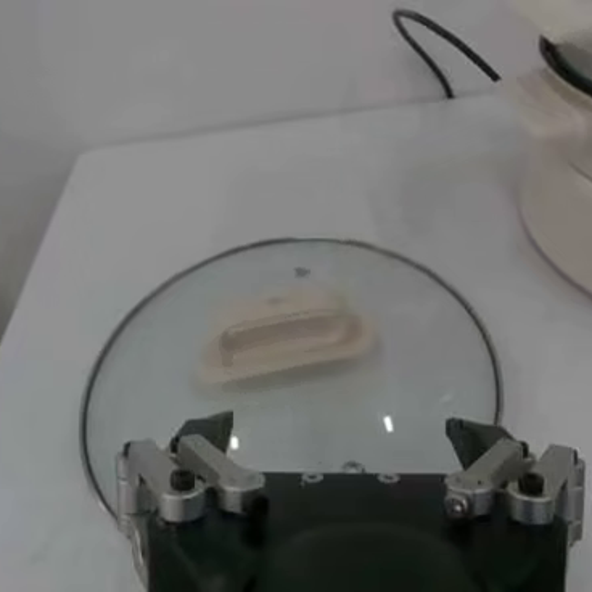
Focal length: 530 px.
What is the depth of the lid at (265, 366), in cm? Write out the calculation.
Physical size ≈ 28.1 cm
Endpoints: (87, 387), (488, 341)
Size in pixels = √((488 - 87)² + (387 - 341)²) = 404 px
Distance from the camera = focal length × physical size / size in pixels = 530 × 28.1 / 404 = 36.9 cm
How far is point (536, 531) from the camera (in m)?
0.14
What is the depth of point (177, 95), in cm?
59.6
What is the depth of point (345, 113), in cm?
64.0
